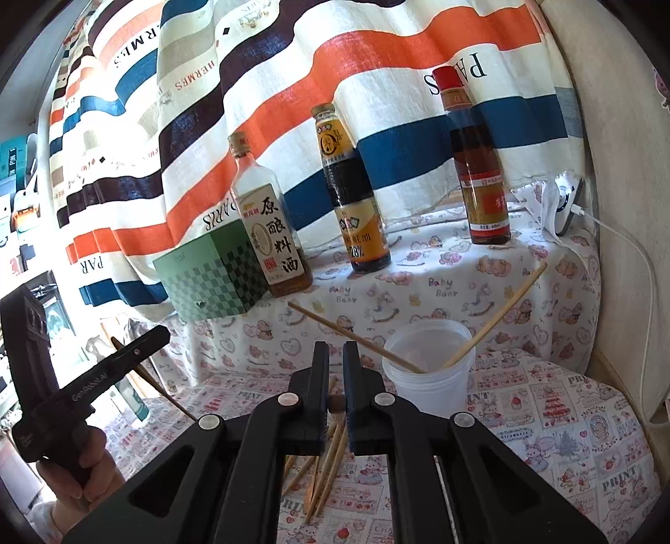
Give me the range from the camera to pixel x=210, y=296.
about 37.4 cm
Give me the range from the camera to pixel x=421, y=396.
about 21.8 cm
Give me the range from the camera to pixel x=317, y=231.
about 40.4 cm
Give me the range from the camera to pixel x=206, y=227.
about 47.9 cm
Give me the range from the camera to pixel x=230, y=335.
about 42.3 cm
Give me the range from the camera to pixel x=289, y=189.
about 37.1 cm
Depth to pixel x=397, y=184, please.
about 27.4 cm
